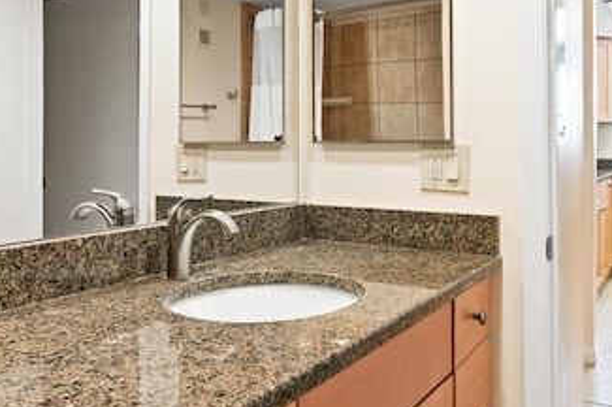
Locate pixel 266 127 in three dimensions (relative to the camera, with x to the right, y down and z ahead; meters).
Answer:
(-0.12, -0.23, 1.86)

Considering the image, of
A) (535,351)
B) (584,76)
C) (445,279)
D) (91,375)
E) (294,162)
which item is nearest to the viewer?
(91,375)

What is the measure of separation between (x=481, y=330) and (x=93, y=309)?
930mm

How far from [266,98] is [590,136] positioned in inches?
83.8

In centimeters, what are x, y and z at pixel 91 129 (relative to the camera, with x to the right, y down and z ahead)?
(-46, -16, 132)

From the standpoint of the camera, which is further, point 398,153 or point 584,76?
point 584,76

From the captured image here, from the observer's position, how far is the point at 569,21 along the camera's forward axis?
2.37 m

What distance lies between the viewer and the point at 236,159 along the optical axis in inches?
69.3

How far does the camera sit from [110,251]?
1.27 meters

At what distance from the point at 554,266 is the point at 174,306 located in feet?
3.27

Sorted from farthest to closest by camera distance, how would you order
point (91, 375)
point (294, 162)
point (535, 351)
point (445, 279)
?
point (294, 162)
point (535, 351)
point (445, 279)
point (91, 375)

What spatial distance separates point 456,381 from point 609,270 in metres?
4.66

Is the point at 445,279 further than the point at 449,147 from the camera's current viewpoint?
No

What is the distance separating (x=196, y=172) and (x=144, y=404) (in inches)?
38.5

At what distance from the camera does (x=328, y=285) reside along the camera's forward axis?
1.44 m

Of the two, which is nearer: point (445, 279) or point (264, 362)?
point (264, 362)

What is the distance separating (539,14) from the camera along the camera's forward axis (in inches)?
60.8

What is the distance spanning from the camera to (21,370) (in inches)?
30.9

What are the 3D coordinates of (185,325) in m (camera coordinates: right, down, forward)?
(-0.20, 0.20, 1.02)

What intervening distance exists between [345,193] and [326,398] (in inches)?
40.9

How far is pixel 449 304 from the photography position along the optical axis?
53.3 inches

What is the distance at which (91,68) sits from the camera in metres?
1.31

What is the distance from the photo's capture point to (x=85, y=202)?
1280 mm
